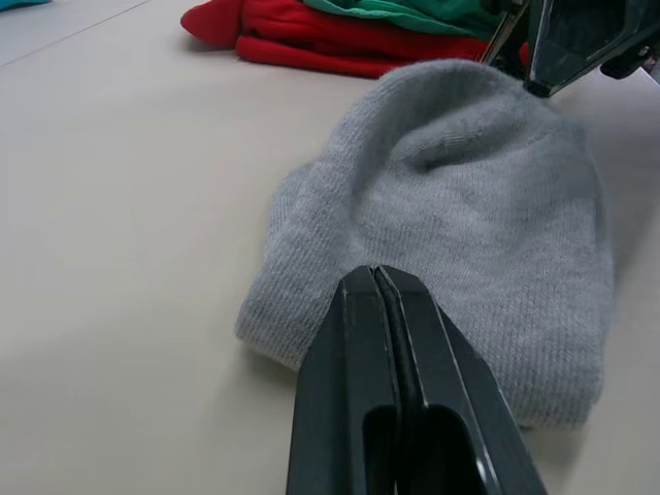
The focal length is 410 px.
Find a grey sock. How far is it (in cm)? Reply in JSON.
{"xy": [450, 179], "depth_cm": 13.1}
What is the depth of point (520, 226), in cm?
11.5
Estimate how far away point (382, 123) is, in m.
0.12
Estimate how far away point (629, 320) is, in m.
0.12
